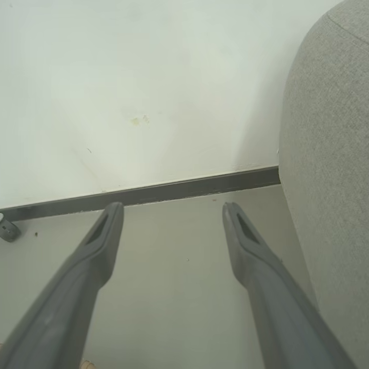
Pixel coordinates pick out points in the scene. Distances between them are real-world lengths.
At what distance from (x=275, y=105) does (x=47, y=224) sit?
0.594 m

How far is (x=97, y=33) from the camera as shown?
1.196 ft

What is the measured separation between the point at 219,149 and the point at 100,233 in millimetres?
407

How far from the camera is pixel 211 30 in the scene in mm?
351

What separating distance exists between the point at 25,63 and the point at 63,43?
0.080 metres

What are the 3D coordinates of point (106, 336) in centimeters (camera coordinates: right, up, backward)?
(-13.0, -25.0, -39.1)

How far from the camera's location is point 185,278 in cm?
43.1

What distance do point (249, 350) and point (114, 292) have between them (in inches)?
9.91

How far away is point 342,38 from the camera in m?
0.212

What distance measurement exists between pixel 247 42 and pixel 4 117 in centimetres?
44.4

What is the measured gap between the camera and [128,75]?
1.314 ft

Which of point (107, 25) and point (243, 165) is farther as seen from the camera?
point (243, 165)

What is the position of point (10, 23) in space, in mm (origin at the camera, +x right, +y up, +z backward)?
(-250, 231, -363)

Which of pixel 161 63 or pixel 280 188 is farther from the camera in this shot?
pixel 280 188

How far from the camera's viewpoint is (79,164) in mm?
535

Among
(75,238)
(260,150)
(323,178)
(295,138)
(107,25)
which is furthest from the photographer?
(75,238)

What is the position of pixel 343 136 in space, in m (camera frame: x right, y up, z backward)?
(0.112, 0.034, -0.178)

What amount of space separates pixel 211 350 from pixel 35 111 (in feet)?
1.626

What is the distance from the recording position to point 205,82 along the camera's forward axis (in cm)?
39.9

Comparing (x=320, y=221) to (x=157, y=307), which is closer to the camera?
(x=320, y=221)

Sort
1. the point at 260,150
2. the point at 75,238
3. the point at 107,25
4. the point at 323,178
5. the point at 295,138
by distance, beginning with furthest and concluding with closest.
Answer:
the point at 75,238 → the point at 260,150 → the point at 107,25 → the point at 295,138 → the point at 323,178

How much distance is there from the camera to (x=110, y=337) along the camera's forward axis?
389 mm

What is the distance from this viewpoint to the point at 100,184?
1.866 ft
